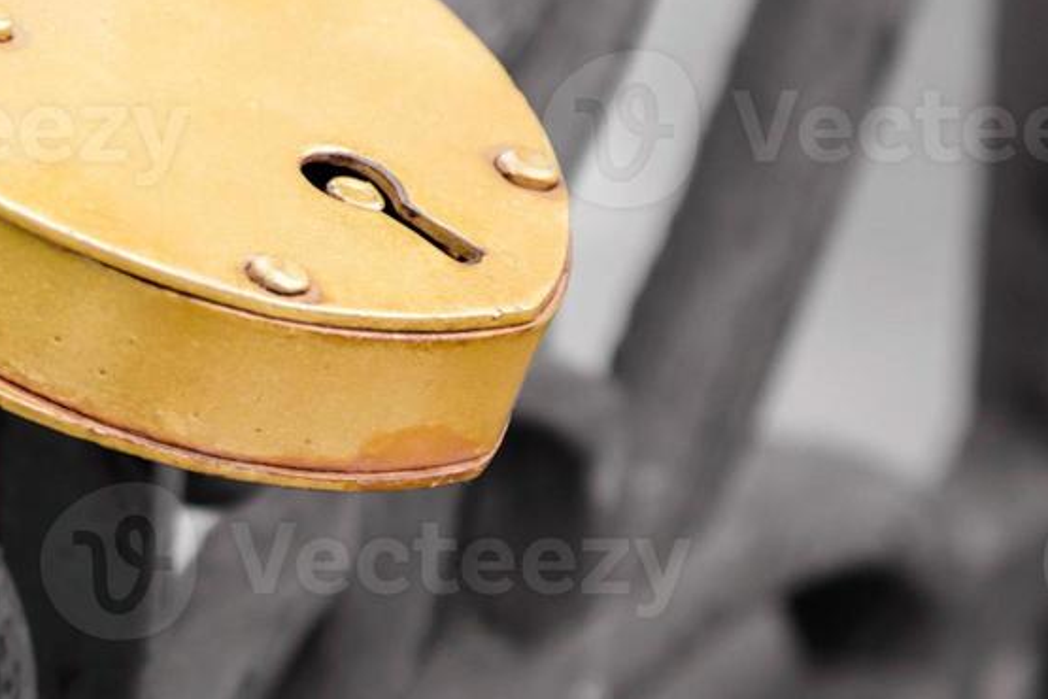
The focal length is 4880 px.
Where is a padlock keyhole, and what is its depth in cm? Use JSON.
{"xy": [386, 201], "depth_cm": 45.1}
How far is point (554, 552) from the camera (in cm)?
59.7
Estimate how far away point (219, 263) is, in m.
0.428
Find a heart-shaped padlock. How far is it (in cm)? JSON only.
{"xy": [97, 144], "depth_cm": 43.6}
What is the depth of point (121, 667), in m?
0.508
